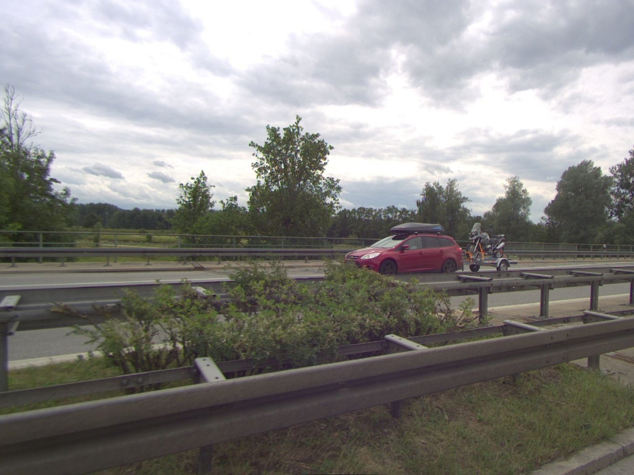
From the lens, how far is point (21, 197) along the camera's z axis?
1132 inches

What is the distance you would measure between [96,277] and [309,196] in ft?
98.8

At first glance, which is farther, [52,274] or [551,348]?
[52,274]

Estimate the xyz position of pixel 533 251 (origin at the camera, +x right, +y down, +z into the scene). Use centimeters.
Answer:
(1492, 95, 2591)

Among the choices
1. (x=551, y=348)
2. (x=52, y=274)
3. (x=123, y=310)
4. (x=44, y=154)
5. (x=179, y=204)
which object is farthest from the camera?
(x=179, y=204)

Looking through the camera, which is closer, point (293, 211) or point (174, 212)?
point (293, 211)

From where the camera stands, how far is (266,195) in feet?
117

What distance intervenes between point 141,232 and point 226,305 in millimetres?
14340

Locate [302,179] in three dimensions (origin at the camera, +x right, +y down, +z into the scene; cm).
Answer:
(-124, -503, 3525)

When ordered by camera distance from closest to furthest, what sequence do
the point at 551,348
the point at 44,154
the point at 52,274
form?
the point at 551,348 < the point at 52,274 < the point at 44,154

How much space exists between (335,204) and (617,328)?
3857 cm

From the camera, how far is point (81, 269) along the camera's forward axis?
1380cm

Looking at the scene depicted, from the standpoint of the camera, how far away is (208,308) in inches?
120

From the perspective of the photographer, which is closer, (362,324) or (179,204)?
(362,324)

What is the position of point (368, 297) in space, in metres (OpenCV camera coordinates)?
(0.49, 0.55, 3.68)

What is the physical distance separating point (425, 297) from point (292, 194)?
3178 centimetres

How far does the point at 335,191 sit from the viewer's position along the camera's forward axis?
40.5m

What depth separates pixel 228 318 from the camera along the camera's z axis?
2813mm

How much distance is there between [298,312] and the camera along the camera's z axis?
2981mm

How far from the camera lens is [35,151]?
30.6 metres

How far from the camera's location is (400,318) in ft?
10.4

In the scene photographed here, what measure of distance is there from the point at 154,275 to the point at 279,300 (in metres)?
9.94

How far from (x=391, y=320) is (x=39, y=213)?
115ft
